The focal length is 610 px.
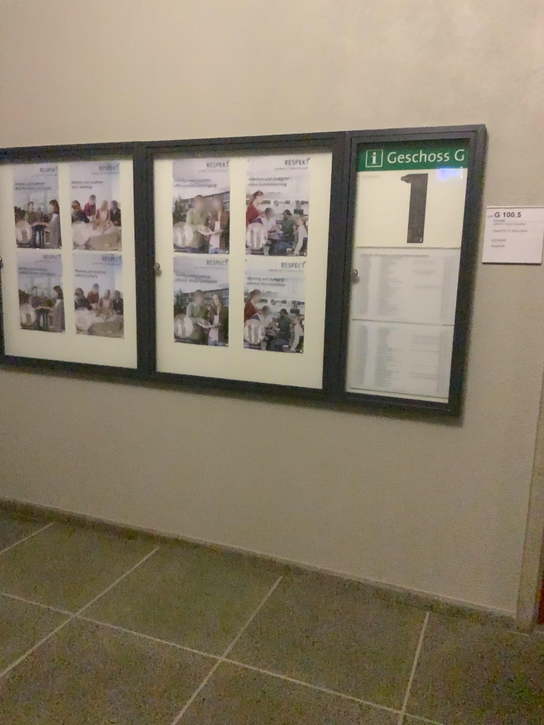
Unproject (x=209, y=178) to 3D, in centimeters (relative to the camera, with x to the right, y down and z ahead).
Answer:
(-28, -80, 276)

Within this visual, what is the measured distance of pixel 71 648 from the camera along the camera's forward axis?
2289 mm

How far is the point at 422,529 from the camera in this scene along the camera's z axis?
8.60ft

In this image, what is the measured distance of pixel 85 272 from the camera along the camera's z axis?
3100mm

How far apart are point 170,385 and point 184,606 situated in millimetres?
1015

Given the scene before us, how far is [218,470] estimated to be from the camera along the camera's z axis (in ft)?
9.77

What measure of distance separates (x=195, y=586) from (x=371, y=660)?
2.81 feet

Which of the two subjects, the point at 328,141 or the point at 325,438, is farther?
the point at 325,438

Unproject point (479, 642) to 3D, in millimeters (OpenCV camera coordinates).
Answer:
(819, 1137, 2385)

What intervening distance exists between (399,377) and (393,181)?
805mm

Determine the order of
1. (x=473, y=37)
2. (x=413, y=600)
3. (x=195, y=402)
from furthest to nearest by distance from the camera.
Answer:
(x=195, y=402)
(x=413, y=600)
(x=473, y=37)

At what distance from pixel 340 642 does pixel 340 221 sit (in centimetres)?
169

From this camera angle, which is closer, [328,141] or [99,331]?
[328,141]

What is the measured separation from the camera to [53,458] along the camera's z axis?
336cm

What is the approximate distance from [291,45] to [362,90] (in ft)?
1.22

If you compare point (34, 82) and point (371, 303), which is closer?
point (371, 303)

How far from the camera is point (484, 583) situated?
2545mm

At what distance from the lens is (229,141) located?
2.67 meters

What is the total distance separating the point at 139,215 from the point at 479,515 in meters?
2.04

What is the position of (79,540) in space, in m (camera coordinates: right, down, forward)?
(-0.98, 0.96, 3.10)

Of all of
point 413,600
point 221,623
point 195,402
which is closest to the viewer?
point 221,623

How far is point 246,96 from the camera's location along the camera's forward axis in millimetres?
2631

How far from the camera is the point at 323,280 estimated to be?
8.63 ft
